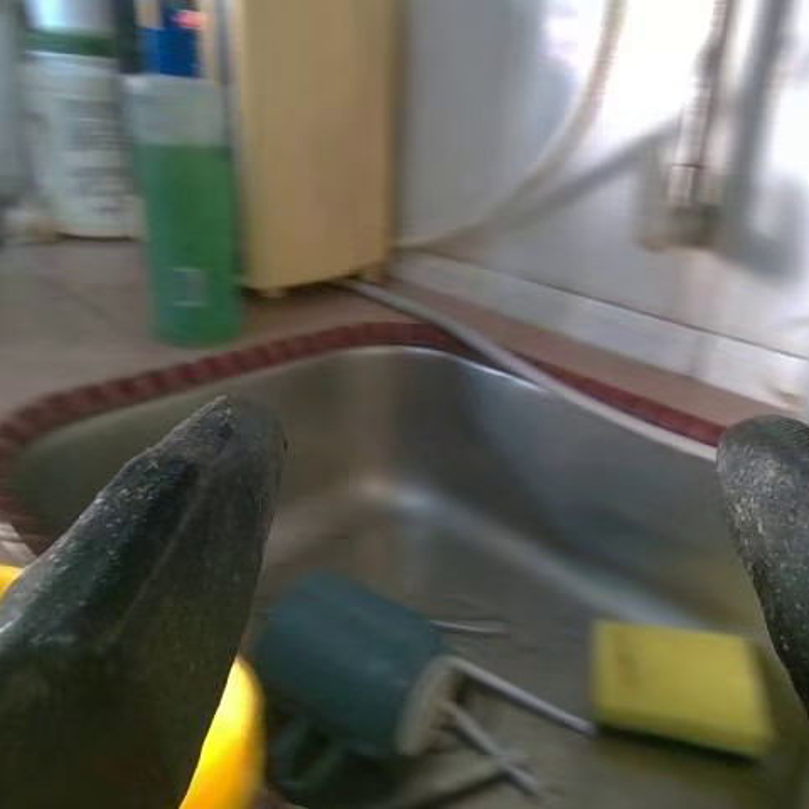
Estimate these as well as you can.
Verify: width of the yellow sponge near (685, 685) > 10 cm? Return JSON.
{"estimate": false}
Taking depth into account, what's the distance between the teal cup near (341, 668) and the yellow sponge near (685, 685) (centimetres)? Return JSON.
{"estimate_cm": 19.7}
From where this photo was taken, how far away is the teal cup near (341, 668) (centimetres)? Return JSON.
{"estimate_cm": 34.9}
